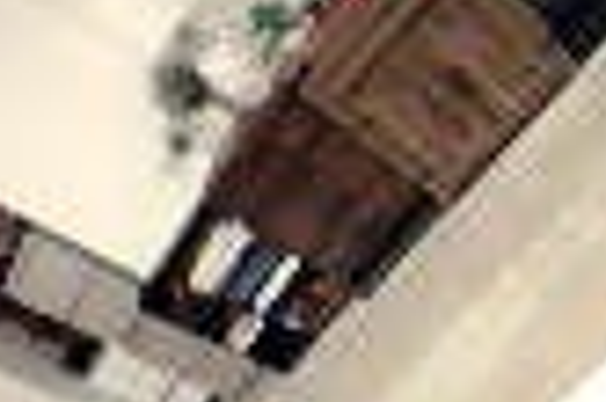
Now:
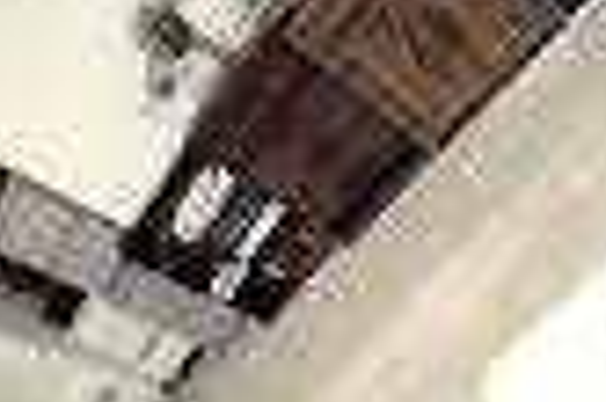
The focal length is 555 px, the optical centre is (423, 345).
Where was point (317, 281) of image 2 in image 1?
[332, 334]
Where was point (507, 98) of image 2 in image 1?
[519, 151]
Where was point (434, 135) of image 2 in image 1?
[448, 188]
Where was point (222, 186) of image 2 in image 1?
[238, 240]
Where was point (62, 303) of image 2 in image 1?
[79, 351]
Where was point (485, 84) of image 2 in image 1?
[497, 137]
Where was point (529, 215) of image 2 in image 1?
[543, 269]
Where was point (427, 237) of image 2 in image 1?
[441, 290]
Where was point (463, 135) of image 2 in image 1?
[477, 188]
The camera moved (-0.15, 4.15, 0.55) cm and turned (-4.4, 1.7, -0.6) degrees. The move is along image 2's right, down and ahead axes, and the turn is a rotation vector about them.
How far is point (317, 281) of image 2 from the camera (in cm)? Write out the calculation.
Match in image 1: (332, 334)
Lens distortion: small
With the camera's turn undone = (332, 334) rotated by (4.4, -1.7, 0.6) degrees = (315, 290)
Disparity in y = 290 - 281 = 9 px, too small to triangulate
Depth by eye: about 263.6 cm
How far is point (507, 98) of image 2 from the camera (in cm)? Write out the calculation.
Match in image 1: (519, 151)
Lens distortion: too large to triangulate
Depth by eye: about 212.1 cm
